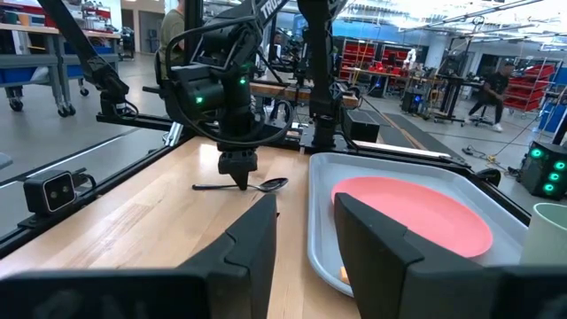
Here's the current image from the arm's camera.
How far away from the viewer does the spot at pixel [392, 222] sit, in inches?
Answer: roughly 3.2 in
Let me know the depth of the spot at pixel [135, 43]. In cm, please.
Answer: roughly 461.5 cm
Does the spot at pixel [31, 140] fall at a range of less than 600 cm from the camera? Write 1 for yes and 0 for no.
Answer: 1
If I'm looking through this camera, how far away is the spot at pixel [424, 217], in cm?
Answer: roughly 48.7 cm
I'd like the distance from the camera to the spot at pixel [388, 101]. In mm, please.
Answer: roughly 5099 mm
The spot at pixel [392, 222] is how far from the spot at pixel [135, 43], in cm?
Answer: roughly 547.6 cm
